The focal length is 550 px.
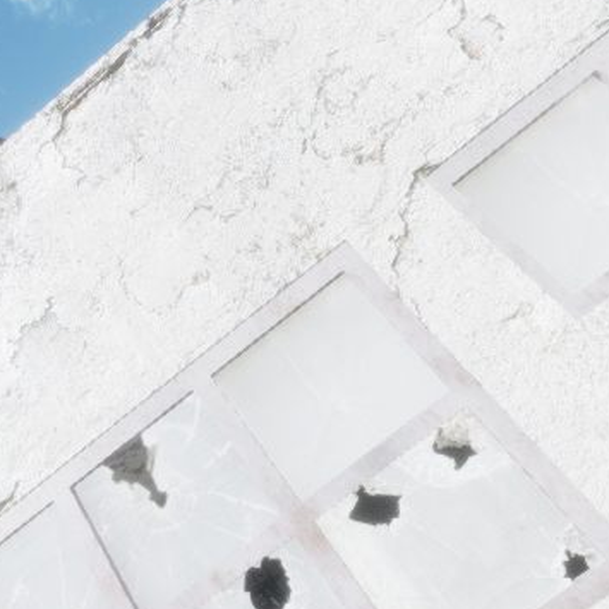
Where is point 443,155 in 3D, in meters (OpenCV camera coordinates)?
(0.90, -0.97, 3.94)

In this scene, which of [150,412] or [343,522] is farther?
[343,522]

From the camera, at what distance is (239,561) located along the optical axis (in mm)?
3275

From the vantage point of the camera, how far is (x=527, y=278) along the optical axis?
3562 millimetres

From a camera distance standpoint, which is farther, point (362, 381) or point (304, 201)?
point (362, 381)

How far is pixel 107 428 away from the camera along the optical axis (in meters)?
3.68

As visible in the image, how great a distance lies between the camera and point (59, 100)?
4.77 meters

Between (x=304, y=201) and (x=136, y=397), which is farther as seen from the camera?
(x=304, y=201)

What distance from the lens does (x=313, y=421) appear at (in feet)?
54.3

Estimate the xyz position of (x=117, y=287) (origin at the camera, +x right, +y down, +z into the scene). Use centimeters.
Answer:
(-143, -12, 404)

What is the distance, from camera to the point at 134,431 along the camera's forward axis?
3.67 m

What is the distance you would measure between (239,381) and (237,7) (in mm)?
6580

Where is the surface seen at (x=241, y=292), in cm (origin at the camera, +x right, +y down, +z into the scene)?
(-46, -7, 386)

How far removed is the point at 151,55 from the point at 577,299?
376 centimetres

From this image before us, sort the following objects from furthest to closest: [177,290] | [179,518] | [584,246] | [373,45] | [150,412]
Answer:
[179,518], [584,246], [373,45], [177,290], [150,412]

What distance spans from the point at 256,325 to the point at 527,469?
6.13ft

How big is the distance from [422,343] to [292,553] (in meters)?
18.9

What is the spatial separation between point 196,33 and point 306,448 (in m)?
16.5

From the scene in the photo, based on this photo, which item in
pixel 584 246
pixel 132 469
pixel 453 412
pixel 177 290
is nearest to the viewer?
pixel 453 412

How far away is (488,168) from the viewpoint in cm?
986

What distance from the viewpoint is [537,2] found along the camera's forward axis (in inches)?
166

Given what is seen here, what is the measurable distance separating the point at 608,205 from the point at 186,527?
14.4m

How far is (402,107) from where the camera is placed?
13.5 feet
